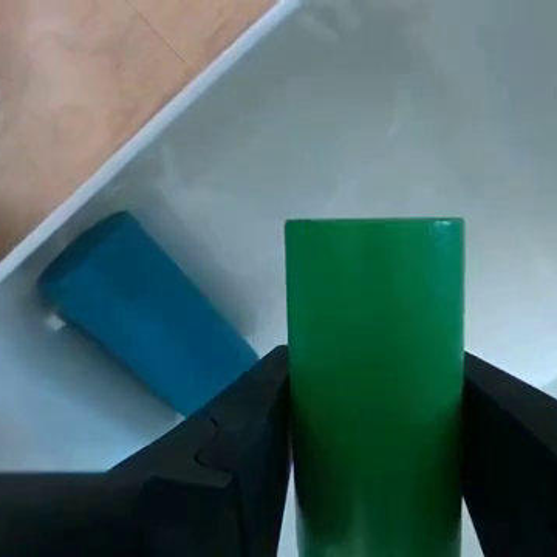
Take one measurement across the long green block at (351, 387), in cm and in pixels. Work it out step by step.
Real span ≈ 2.7 cm
Edge pixels: (290, 387), (461, 387)
Apparent span = 461 - 290 = 171 px
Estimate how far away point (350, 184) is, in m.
0.155
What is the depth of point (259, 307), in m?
0.173
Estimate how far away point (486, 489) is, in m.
0.079
